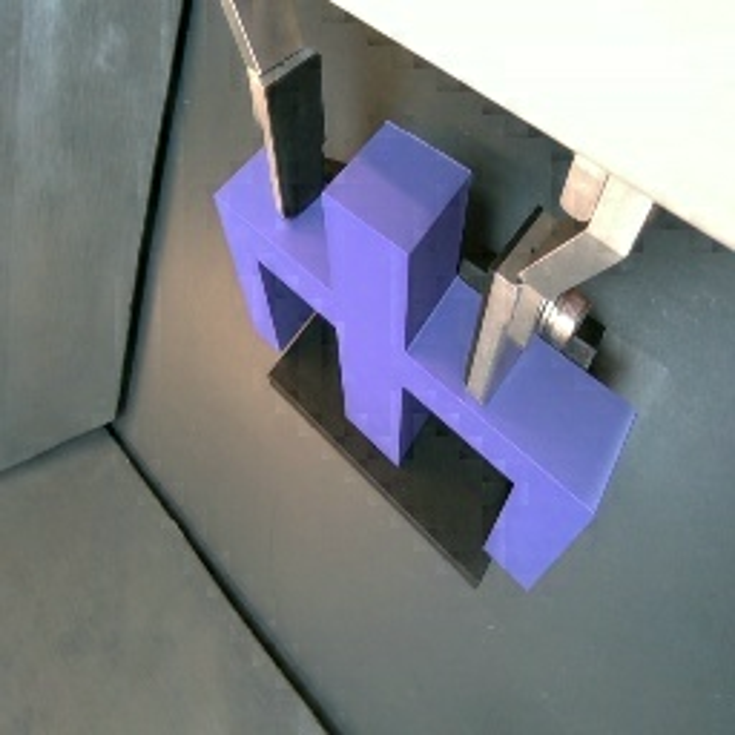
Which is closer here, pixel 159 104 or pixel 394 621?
pixel 394 621

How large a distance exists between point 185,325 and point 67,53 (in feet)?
0.448

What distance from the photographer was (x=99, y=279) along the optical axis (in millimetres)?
311

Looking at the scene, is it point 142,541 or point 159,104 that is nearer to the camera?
point 159,104

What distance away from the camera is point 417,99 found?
20.4 centimetres

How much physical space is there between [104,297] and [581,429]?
312 mm

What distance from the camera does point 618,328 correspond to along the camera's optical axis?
174 mm

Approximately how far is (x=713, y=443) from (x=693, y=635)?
5.9 cm

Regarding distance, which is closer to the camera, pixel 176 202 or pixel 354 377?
pixel 354 377

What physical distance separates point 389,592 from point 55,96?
0.295 metres

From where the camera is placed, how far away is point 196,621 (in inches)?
12.00

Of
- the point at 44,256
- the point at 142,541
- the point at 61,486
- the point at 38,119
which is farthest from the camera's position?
the point at 61,486

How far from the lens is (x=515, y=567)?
6.66 inches

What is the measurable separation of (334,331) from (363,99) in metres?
0.087

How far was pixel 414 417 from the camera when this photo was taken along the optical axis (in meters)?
0.186

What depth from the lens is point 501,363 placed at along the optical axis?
125 millimetres

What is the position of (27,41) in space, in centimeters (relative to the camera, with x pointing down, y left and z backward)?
(-14.0, 19.1, -25.6)

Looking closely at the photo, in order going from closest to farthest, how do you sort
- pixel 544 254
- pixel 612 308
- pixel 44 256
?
1. pixel 544 254
2. pixel 612 308
3. pixel 44 256

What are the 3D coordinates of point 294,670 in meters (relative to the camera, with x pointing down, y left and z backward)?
(0.151, 0.043, -0.294)

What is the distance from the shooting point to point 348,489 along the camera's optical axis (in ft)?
0.826

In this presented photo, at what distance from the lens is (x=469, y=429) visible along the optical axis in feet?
0.455

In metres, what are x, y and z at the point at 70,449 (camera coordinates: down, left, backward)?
(0.051, 0.237, -0.363)

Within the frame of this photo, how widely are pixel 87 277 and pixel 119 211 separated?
0.044 meters
